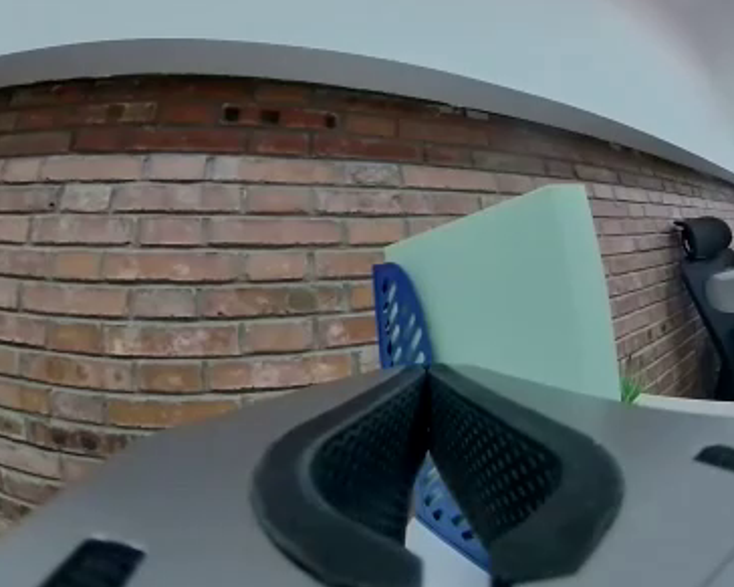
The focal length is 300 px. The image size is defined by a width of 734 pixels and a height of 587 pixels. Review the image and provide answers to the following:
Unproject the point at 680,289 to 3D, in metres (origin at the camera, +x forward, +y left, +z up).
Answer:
(0.797, -1.156, -0.061)

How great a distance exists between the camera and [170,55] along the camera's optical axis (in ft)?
1.272

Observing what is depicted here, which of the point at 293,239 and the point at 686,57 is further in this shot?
the point at 686,57

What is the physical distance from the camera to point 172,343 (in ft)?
1.546

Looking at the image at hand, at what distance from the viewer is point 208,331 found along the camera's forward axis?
48.5 cm

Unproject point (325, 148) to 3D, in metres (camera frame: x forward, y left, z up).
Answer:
(0.539, 0.087, 0.270)

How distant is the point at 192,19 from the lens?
349 millimetres

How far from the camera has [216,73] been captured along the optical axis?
17.68 inches

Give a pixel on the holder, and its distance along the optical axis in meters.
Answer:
(396,315), 0.335 meters

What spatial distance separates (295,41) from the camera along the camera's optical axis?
0.389 metres

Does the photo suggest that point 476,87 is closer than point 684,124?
Yes

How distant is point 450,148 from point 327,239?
0.341 meters

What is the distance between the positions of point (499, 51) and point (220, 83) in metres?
0.592

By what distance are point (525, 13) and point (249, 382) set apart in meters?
1.038

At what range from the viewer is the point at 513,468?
72mm

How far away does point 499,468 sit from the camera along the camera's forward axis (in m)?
0.078

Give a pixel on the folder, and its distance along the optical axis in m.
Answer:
(513, 295), 0.203 m

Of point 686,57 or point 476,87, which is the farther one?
point 686,57

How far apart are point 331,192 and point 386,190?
0.346 ft
